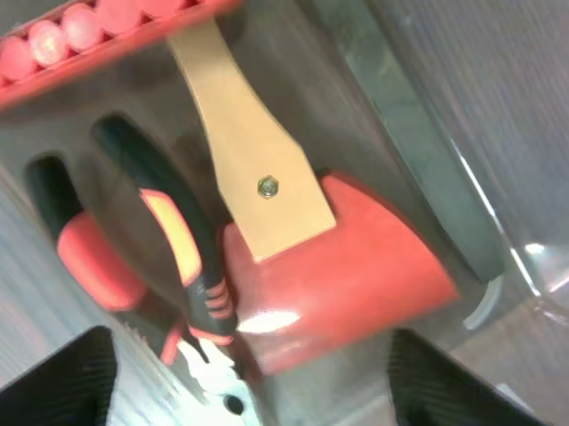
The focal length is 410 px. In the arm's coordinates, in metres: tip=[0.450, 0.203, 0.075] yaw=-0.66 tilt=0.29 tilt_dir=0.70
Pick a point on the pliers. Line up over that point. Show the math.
Pliers: pixel (191, 334)
Spot straight below the gripper: (240, 265)
Offset right in the image ≈ -0.019 m
Offset up in the image ≈ -0.026 m
Image right, in the arm's axes = (cos(yaw), sin(yaw)) = (cos(-0.66), sin(-0.66)) = (0.790, -0.613)
Image up, in the arm's axes = (-sin(yaw), cos(yaw)) = (0.613, 0.790)
Move = offset right × image right + offset up × image up = -0.019 × (0.790, -0.613) + (-0.026) × (0.613, 0.790) = (-0.031, -0.009) m
Target = tip + move = (0.450, 0.203) + (-0.031, -0.009) = (0.419, 0.194) m
Distance to move = √((-0.031)² + (-0.009)²) = 0.032 m
Lined up already (within 0.02 m)? 0.032 ≥ 0.02, so no
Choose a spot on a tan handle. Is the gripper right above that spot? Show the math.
Tan handle: pixel (258, 155)
Spot straight below the gripper: (240, 265)
Offset right in the image ≈ 0.005 m
Offset up in the image ≈ 0.043 m
Image right, in the arm's axes = (cos(yaw), sin(yaw)) = (cos(-0.66), sin(-0.66)) = (0.790, -0.613)
Image up, in the arm's axes = (-sin(yaw), cos(yaw)) = (0.613, 0.790)
Move = offset right × image right + offset up × image up = 0.005 × (0.790, -0.613) + 0.043 × (0.613, 0.790) = (0.030, 0.031) m
Target = tip + move = (0.450, 0.203) + (0.030, 0.031) = (0.480, 0.234) m
Distance to move = √(0.030² + 0.031²) = 0.043 m
Lined up (within 0.02 m)? 0.043 ≥ 0.02, so no
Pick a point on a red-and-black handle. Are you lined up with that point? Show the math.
Red-and-black handle: pixel (166, 194)
Spot straight below the gripper: (240, 265)
Offset right in the image ≈ -0.026 m
Offset up in the image ≈ 0.030 m
Image right, in the arm's axes = (cos(yaw), sin(yaw)) = (cos(-0.66), sin(-0.66)) = (0.790, -0.613)
Image up, in the arm's axes = (-sin(yaw), cos(yaw)) = (0.613, 0.790)
Move = offset right × image right + offset up × image up = -0.026 × (0.790, -0.613) + 0.030 × (0.613, 0.790) = (-0.002, 0.040) m
Target = tip + move = (0.450, 0.203) + (-0.002, 0.040) = (0.448, 0.243) m
Distance to move = √((-0.002)² + 0.040²) = 0.040 m
Lined up (within 0.02 m)? 0.040 ≥ 0.02, so no
